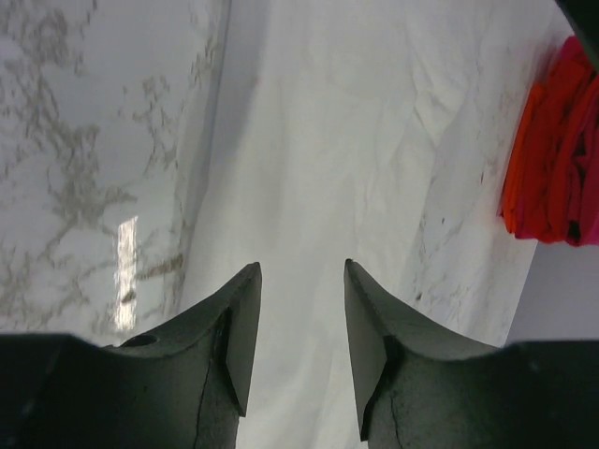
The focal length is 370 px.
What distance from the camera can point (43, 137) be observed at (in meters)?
0.145

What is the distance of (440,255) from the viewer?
39.5 cm

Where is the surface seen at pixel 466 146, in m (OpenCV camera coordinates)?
(0.162, -0.080, 0.366)

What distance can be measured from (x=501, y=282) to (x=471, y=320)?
8.8 cm

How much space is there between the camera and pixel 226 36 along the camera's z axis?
181 millimetres

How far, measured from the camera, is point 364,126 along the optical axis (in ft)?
0.861

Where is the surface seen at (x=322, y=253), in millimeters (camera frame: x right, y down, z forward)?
(13, 20, 271)

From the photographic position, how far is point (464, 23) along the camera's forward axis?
306 millimetres

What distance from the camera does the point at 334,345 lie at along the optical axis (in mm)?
315

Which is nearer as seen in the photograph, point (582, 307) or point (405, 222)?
point (405, 222)

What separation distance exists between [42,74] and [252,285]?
4.56 inches

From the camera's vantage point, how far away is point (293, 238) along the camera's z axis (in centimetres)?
24.8

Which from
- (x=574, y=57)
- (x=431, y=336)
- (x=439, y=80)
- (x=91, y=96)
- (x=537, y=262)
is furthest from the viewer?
(x=537, y=262)

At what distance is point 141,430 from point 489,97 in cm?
41.2

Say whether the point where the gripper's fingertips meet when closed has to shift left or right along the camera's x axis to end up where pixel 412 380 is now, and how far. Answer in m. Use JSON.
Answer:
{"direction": "right", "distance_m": 0.018}

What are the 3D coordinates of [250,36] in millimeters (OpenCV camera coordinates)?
(-28, -98, 189)

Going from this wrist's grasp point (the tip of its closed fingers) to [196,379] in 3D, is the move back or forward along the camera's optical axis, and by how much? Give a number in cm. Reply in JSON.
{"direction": "back", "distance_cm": 8.8}

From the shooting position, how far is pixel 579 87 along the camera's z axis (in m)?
0.386

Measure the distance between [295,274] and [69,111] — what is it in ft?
0.538

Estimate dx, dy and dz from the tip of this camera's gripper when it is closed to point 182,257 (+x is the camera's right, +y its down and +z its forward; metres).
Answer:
(-0.065, -0.001, 0.050)

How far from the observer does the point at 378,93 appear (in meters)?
0.262

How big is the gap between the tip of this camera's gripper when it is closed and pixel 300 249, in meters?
0.106

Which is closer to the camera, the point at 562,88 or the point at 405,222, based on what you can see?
the point at 405,222

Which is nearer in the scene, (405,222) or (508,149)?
(405,222)

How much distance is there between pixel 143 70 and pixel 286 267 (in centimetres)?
14.6

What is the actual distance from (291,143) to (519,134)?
1.115 feet

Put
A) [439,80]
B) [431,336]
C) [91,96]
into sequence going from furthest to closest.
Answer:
[439,80]
[91,96]
[431,336]
